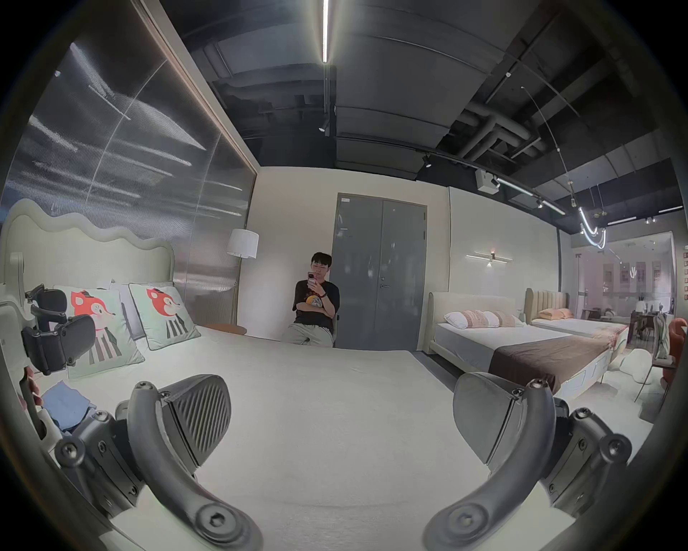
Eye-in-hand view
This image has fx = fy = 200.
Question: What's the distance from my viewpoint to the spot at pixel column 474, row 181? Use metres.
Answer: 3.12 m

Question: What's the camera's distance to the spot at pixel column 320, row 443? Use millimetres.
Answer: 431 mm

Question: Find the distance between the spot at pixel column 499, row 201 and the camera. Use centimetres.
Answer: 314 cm

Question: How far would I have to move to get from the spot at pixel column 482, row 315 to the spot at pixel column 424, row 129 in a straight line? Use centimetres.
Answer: 256 cm

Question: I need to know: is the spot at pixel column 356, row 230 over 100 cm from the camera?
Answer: yes

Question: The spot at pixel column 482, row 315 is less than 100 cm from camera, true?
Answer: no

